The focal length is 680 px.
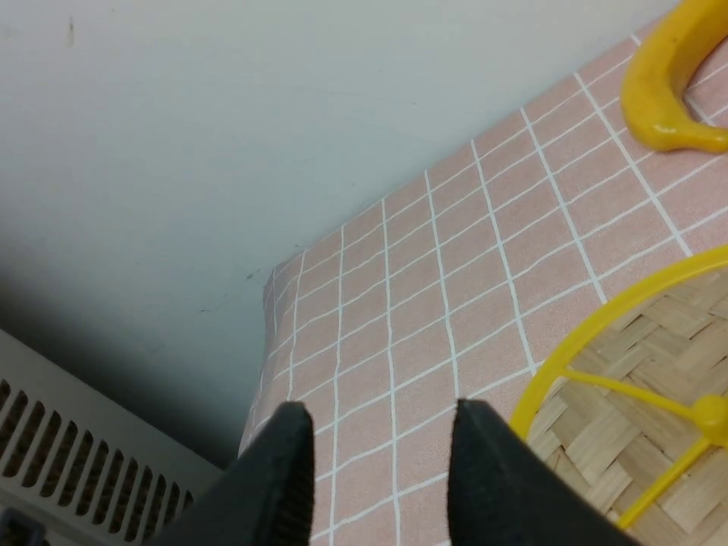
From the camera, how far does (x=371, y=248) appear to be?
0.55 m

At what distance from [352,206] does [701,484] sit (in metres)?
0.41

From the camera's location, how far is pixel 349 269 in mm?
550

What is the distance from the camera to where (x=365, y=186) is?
23.62 inches

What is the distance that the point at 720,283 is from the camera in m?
0.31

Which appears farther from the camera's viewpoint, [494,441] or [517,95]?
[517,95]

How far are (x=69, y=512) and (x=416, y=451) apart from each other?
360 millimetres

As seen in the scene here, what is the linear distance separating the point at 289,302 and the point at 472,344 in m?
0.22

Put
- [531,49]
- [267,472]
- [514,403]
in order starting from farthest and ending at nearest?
[531,49], [514,403], [267,472]

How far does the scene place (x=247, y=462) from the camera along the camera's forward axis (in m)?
0.09

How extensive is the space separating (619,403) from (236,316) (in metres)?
0.47

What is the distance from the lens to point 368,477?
1.252 ft

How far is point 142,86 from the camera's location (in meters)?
0.54

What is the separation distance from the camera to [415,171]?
23.14 inches

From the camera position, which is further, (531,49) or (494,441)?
(531,49)

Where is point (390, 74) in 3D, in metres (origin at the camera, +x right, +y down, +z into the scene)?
(0.021, -0.154, 0.534)

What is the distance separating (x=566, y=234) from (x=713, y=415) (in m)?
0.18

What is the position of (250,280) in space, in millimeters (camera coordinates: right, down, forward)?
(-111, 8, 670)

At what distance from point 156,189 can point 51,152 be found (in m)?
0.09

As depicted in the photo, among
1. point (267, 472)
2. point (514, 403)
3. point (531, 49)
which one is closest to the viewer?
point (267, 472)

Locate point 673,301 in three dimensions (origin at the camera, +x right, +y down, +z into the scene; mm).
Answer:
(145, 13, 320)

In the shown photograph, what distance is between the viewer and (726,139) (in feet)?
1.19
